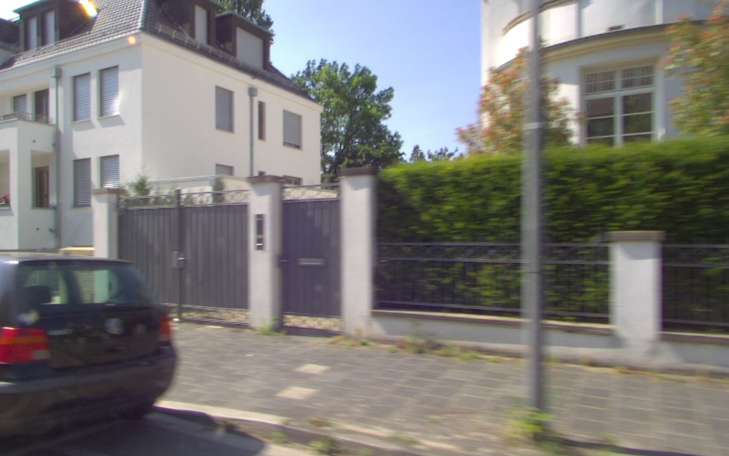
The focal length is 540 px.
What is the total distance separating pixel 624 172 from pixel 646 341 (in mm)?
1758

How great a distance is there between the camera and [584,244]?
6.49 m

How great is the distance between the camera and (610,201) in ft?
20.8

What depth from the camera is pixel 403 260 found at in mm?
7252

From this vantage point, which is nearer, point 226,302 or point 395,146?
point 226,302

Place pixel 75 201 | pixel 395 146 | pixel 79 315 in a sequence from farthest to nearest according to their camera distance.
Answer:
1. pixel 395 146
2. pixel 75 201
3. pixel 79 315

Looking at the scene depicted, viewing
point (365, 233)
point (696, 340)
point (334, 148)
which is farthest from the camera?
point (334, 148)

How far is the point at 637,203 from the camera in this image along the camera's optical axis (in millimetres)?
6207

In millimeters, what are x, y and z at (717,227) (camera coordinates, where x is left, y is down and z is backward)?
(-3553, 0, -5980)

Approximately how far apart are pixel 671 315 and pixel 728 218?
108 centimetres

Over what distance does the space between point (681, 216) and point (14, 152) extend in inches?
783

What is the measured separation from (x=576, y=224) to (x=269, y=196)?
412cm

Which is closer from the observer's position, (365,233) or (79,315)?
(79,315)

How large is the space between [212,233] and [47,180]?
15936mm

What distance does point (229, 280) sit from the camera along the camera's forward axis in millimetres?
8470

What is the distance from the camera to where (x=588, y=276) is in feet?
21.2

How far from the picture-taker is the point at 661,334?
5913 millimetres

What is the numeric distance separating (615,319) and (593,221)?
3.43ft

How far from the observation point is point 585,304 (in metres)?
6.55

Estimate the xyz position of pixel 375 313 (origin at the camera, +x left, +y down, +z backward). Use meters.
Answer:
(-0.13, 1.08, -7.20)

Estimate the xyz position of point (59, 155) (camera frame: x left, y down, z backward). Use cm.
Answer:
(1132, -259, -1901)

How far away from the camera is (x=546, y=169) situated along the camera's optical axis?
4098mm

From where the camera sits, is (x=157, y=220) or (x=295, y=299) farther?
(x=157, y=220)
